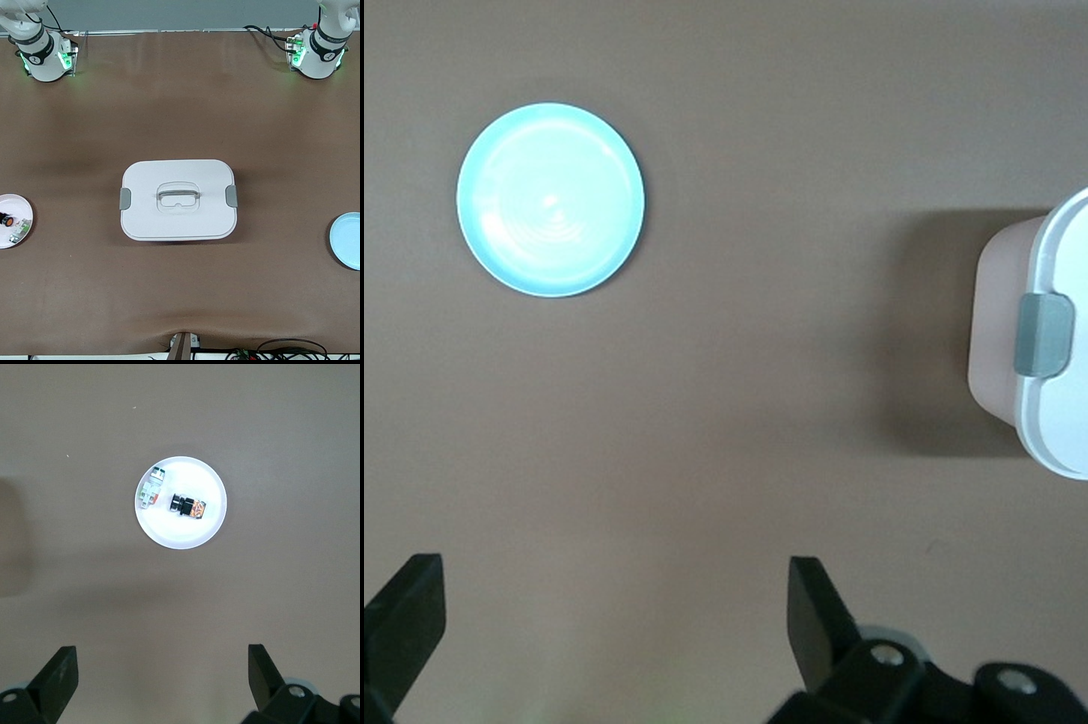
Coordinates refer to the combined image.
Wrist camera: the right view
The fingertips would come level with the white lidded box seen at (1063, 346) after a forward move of 29 cm.
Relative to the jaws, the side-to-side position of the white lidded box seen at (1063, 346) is 33 cm to the right.
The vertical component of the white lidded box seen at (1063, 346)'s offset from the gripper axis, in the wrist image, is 5 cm up.
